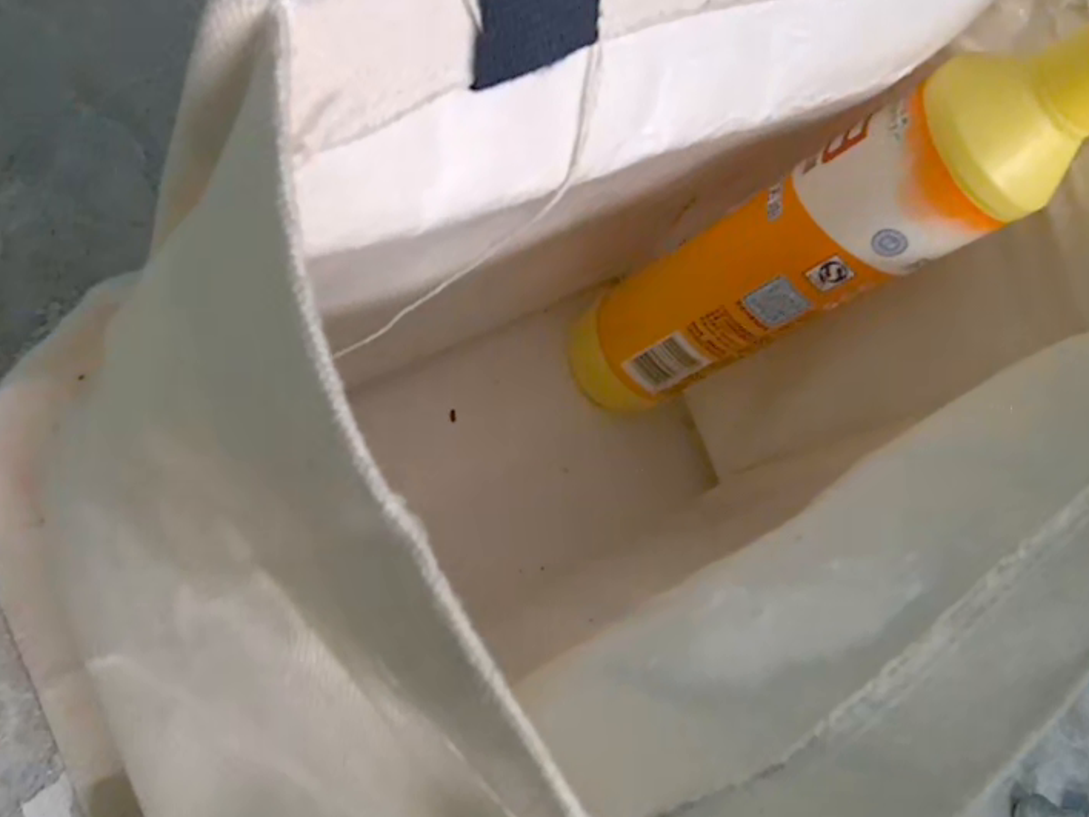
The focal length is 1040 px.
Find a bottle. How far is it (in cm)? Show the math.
Location: (959, 156)
Edges: (839, 135), (908, 271)
Span in the image = √((908 - 839)² + (271 - 135)²) = 153 px
True span ≈ 4.9 cm
Depth = focal length × true span / span in the image = 1040 × 4.9 / 153 = 33.3 cm
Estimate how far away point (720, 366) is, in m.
0.44
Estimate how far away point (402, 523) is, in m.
0.13
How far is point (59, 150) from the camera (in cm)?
38.5
